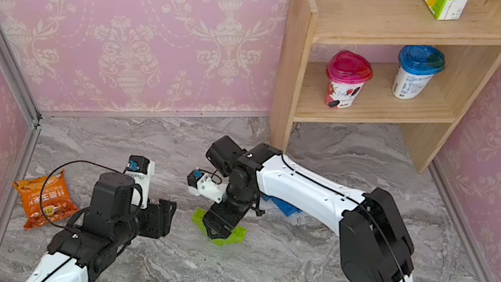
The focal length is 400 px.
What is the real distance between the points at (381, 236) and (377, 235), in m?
0.005
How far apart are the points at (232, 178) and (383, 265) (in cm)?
28.6
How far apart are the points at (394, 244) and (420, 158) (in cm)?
59.4
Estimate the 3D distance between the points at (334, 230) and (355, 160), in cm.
58.3
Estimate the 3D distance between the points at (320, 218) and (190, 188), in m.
0.34
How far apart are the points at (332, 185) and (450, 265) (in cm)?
53.1
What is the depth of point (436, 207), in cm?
102.4
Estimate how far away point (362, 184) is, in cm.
107.2
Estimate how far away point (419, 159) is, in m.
1.08
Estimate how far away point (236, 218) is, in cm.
84.0
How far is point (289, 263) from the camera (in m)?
0.93
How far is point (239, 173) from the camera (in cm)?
70.4
